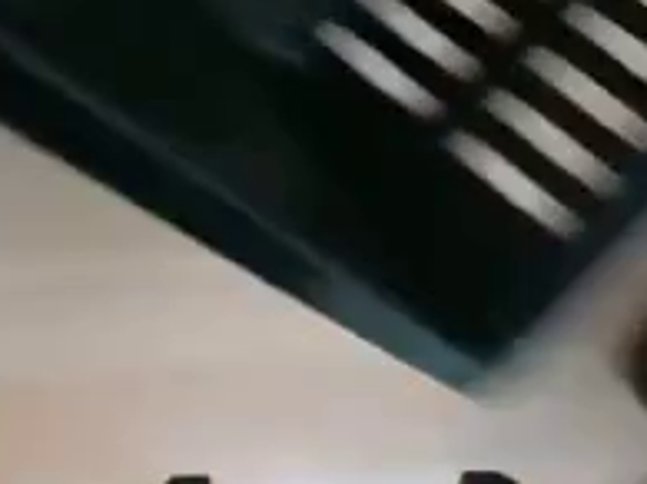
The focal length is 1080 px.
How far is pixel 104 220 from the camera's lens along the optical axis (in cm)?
15.0

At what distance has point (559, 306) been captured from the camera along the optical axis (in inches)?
5.36

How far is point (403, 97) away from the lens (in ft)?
0.482

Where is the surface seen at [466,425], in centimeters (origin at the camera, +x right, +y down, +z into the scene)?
(3.7, 4.9, 28.1)

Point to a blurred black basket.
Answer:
(359,28)

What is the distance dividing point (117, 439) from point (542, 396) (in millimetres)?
154

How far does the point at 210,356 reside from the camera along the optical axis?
0.616 ft

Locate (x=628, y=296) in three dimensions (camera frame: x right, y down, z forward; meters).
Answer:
(0.083, 0.016, 0.301)

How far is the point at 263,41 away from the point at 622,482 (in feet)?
1.050

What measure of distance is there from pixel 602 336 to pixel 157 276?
175mm

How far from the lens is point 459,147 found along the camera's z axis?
14.3cm

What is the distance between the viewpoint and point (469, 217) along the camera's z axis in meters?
0.141

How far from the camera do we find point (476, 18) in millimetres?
145

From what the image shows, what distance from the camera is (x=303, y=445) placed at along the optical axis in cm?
23.1
